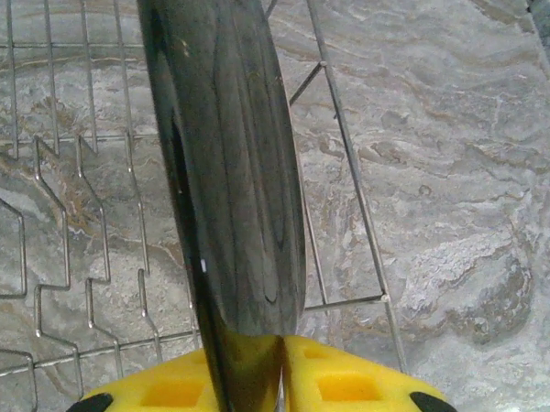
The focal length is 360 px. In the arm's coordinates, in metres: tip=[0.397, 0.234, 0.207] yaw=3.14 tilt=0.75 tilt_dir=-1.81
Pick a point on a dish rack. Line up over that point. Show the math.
Dish rack: pixel (25, 153)
Going straight down, the gripper lands at: (207, 336)
Gap right in the picture ~ -0.141 m
Gap up in the picture ~ 0.136 m
Picture right, in the arm's axes = (cos(yaw), sin(yaw)) = (cos(3.14), sin(3.14)) = (-1.000, 0.002)
Picture up, in the arm's axes = (-sin(yaw), cos(yaw)) = (-0.002, -1.000)
Move = gap right * picture right + gap up * picture up = -0.141 * (-1.000, 0.002) + 0.136 * (-0.002, -1.000) = (0.141, -0.136) m
New position = tip + move = (0.397, 0.234) + (0.141, -0.136) = (0.538, 0.098) m
Length of the move = sqrt(0.141**2 + (-0.136)**2) = 0.196 m
Lined up before the move (within 0.02 m)? 0.196 >= 0.02, so no
